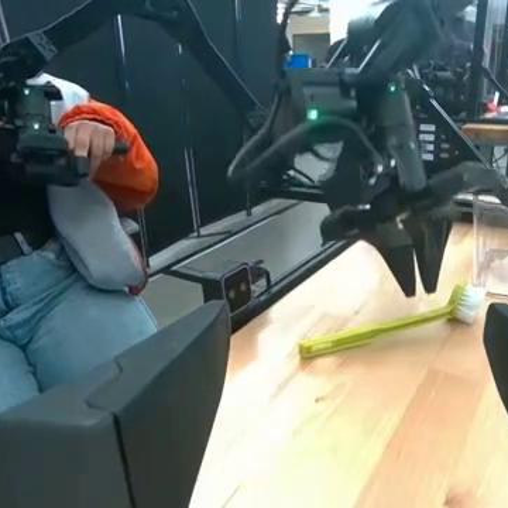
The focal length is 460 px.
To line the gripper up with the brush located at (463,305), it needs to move 5.5 inches right.
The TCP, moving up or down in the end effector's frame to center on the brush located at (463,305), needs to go 6.2 inches down.
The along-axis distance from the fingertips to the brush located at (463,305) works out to 12.8 inches.
